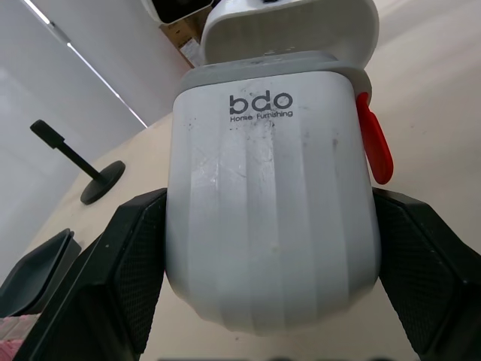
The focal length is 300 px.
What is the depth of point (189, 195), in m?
0.080
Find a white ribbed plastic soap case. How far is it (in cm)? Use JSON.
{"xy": [270, 202], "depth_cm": 7.3}
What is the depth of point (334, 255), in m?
0.069
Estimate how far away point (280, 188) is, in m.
0.074
